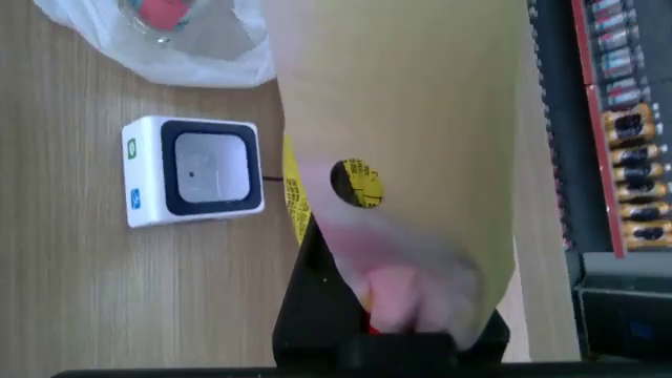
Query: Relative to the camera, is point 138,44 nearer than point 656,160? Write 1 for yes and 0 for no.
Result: 1
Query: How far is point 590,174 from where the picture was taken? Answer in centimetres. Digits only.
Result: 172.7
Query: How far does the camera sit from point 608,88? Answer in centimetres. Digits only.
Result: 158.3
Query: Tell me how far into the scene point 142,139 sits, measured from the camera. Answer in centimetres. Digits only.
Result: 25.9
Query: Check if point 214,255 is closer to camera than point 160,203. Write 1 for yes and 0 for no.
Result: 0
